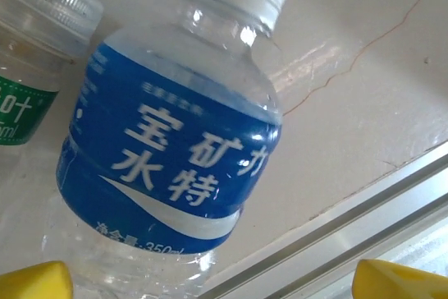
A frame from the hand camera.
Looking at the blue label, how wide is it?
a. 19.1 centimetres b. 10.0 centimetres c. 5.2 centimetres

c. 5.2 centimetres

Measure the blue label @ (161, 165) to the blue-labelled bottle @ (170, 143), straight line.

0.6 centimetres

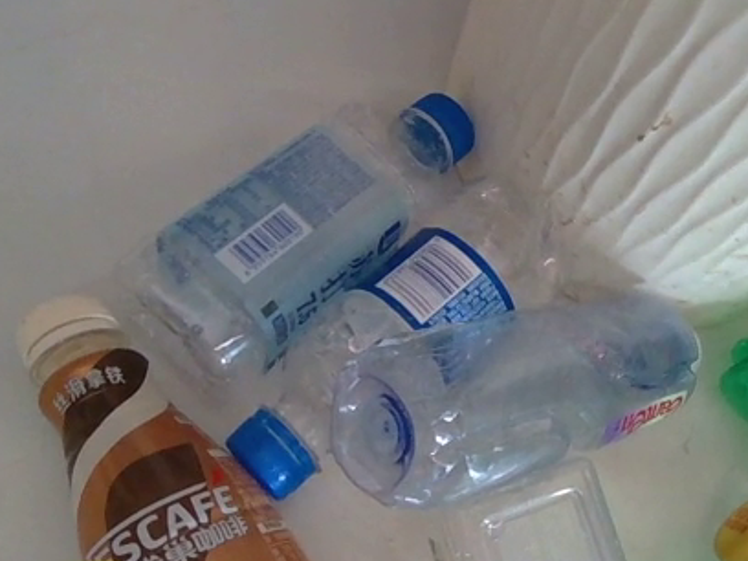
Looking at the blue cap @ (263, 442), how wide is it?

2.0 centimetres

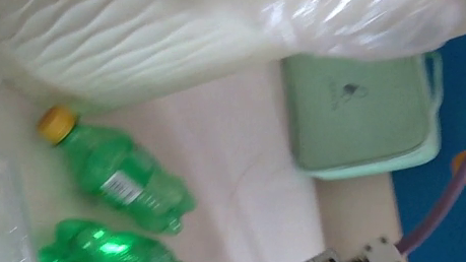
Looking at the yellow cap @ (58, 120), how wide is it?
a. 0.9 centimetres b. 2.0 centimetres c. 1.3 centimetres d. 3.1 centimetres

d. 3.1 centimetres

